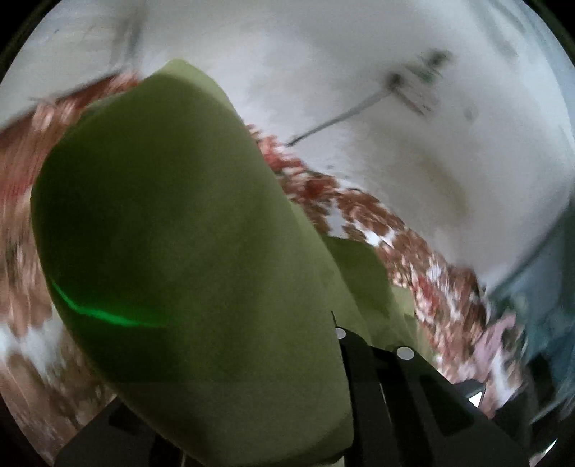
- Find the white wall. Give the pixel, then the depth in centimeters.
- (x=359, y=72), 45.2 centimetres
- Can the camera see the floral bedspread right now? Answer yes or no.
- Yes
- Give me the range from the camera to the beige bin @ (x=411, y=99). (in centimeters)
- Can't see any beige bin
